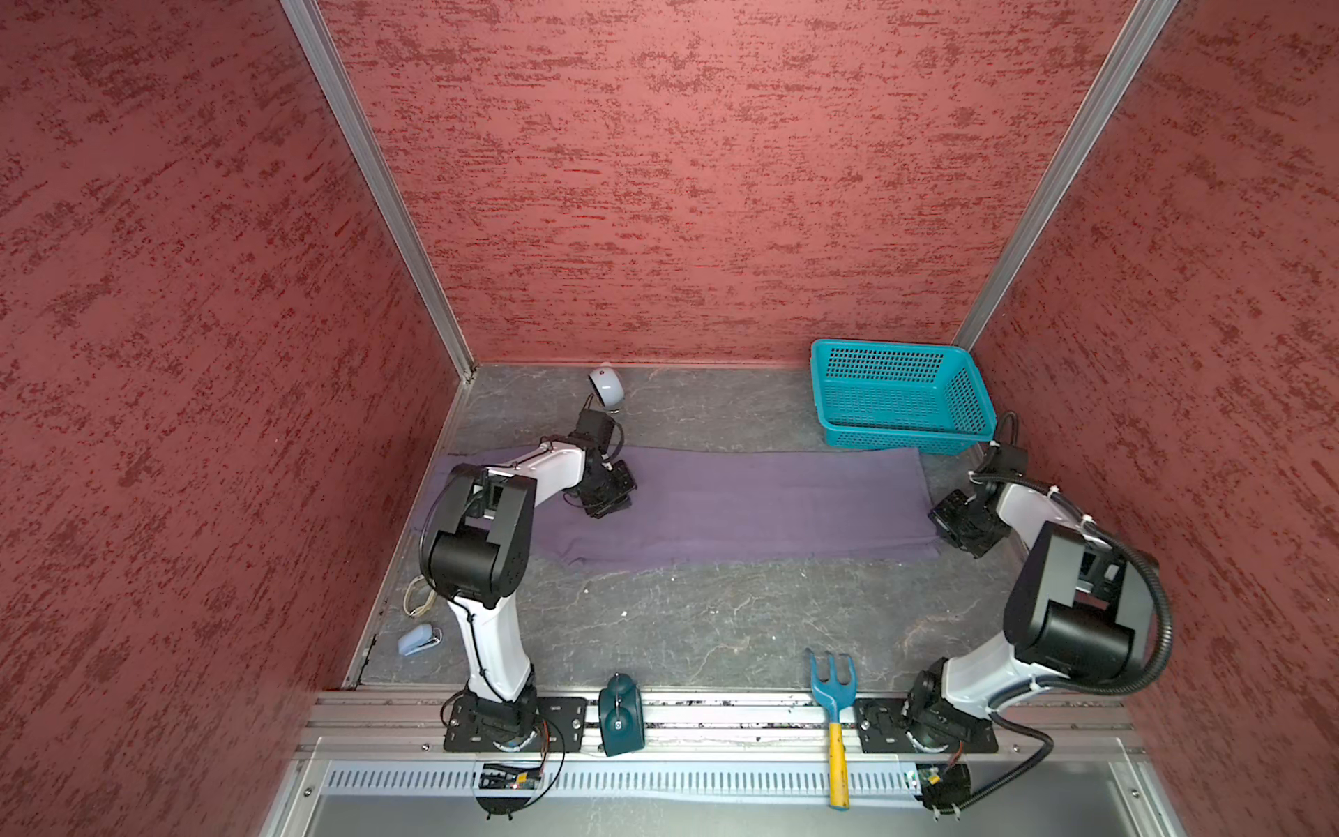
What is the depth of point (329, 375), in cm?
80.0
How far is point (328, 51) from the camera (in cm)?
75.2
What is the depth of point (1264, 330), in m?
0.592
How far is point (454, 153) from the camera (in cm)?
87.8
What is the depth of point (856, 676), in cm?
79.1
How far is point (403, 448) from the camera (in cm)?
101.4
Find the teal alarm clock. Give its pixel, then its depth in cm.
(621, 707), 70.2 cm
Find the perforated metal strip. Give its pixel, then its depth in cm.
(425, 779), 71.5 cm
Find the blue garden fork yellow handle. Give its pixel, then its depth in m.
(835, 694), 0.765 m
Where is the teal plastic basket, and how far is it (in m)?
(922, 398), 1.179 m
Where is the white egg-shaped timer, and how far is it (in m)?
(605, 381), 1.095 m
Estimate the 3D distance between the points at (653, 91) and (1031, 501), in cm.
79.4
